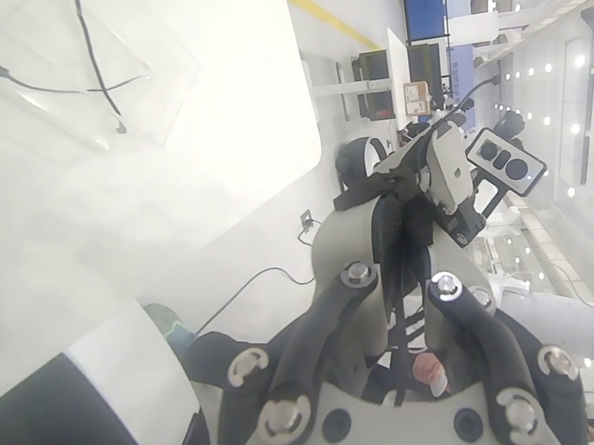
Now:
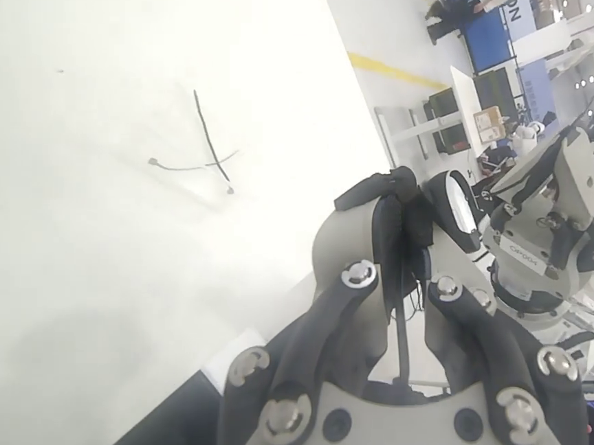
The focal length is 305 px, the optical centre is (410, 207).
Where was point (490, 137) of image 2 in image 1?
[415, 110]
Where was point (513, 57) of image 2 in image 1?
[446, 35]
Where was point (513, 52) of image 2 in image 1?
[447, 30]
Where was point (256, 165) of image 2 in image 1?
[158, 102]
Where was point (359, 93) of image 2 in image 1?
[291, 37]
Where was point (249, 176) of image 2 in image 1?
[150, 113]
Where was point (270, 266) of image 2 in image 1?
[170, 225]
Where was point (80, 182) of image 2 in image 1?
out of view
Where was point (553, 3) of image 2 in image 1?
out of view
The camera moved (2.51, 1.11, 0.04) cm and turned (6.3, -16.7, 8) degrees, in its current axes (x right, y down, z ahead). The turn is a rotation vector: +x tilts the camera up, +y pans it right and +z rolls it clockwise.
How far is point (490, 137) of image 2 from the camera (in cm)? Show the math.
Match in image 1: (415, 110)
Lens distortion: small
Without the rotation = (415, 110) rotated by (-6.3, 16.7, -8) degrees = (493, 137)
Shift in x = 493 - 490 = 3 px, too small to triangulate
Estimated depth ≈ 234.0 cm
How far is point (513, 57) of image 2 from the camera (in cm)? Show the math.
Match in image 1: (446, 35)
Lens distortion: small
Without the rotation = (446, 35) rotated by (-6.3, 16.7, -8) degrees = (514, 58)
Shift in x = 514 - 513 = 1 px, too small to triangulate
Estimated depth ≈ 549.0 cm
